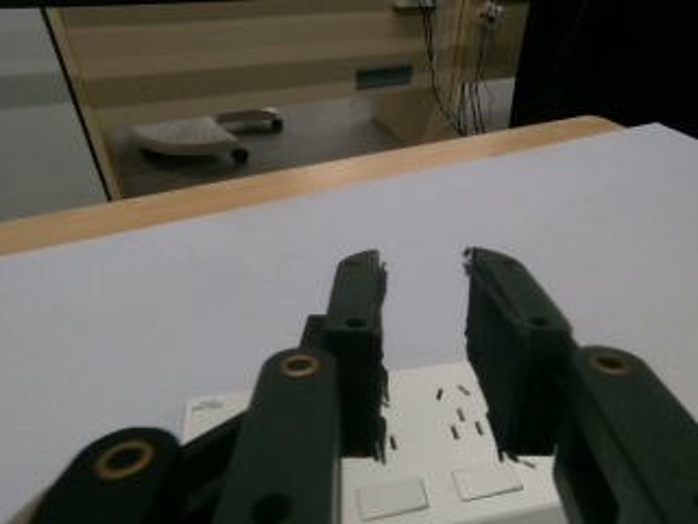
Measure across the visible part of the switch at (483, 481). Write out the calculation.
True size ≈ 3.0 cm
Opposite edges: (455, 487), (517, 474)
Size in the image = √((517 − 455)² + (487 − 474)²) = 63 px
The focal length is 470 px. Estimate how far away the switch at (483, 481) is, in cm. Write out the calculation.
Depth = focal length × true size ÷ size in the image = 470 × 3.0 ÷ 63 = 22.4 cm
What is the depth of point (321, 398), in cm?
6.3
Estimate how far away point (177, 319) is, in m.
0.316
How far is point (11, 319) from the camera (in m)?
0.309
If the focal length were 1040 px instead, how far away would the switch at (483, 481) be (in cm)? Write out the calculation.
Depth = focal length × true size ÷ size in the image = 1040 × 3.0 ÷ 63 = 49.5 cm
